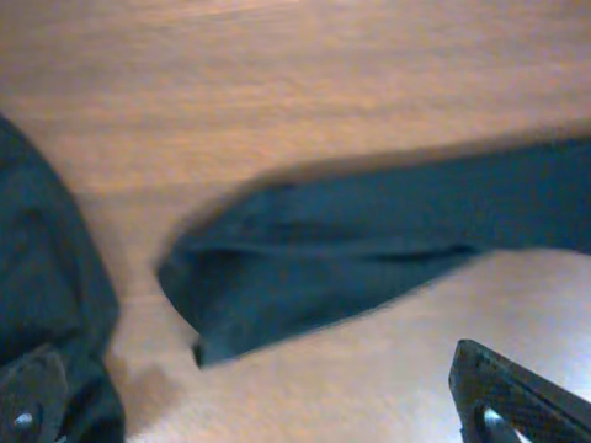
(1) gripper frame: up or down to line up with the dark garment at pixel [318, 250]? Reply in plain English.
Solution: Shift down.
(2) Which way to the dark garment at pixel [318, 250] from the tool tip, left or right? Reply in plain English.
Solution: Going by the photo, right.
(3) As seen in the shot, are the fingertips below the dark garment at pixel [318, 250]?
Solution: Yes.
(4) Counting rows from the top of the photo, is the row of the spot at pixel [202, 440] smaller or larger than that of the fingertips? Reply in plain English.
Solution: The row number is larger for the spot at pixel [202, 440].
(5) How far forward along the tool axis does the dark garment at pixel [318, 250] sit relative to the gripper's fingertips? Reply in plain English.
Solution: Still 15.9 centimetres.
